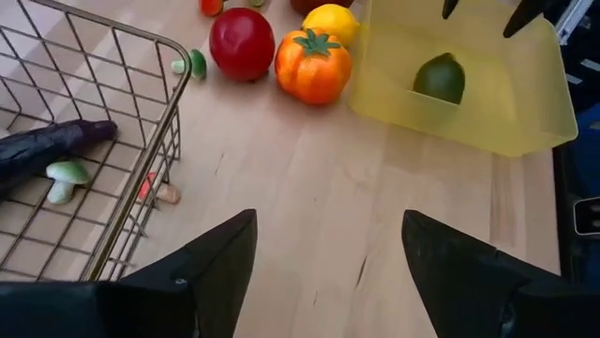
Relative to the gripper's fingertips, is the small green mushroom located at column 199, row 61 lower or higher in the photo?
Higher
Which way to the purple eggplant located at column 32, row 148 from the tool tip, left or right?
Left
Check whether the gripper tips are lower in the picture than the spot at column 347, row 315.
No
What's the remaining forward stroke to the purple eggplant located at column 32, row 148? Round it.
Roughly 0.13 metres
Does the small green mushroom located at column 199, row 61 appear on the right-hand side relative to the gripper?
No
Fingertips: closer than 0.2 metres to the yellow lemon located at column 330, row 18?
No
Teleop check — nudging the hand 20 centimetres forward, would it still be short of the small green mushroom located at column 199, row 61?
Yes
